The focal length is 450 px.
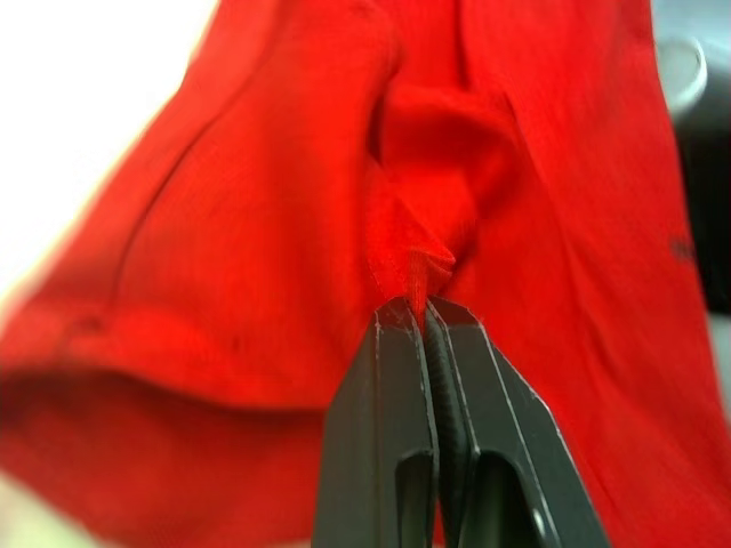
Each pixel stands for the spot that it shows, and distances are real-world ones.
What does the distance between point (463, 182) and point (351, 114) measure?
0.111 ft

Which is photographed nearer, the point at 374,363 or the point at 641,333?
the point at 374,363

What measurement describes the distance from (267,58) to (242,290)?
68 millimetres

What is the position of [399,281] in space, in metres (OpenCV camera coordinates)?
(0.007, 0.002, 0.100)

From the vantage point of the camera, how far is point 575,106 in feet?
0.439

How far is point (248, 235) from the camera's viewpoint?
110 millimetres

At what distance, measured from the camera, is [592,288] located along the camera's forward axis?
116mm

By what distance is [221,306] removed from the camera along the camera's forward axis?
0.104m

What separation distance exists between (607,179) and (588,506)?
0.102 m

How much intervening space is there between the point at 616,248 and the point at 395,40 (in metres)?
0.084

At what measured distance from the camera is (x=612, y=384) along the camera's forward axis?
0.113m

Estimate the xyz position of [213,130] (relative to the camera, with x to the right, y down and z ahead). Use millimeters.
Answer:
(-41, -38, 120)

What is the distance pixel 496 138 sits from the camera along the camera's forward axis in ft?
0.392

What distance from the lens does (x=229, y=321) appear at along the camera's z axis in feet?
0.339

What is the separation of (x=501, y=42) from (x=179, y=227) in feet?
0.355

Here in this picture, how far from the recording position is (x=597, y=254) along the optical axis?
0.119 m

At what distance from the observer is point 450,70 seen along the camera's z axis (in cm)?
13.0

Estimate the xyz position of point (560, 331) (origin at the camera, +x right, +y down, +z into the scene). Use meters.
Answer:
(0.050, 0.015, 0.114)

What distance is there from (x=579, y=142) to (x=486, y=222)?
42 mm

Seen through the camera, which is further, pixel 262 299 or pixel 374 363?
pixel 262 299

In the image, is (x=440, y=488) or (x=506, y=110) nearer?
(x=440, y=488)
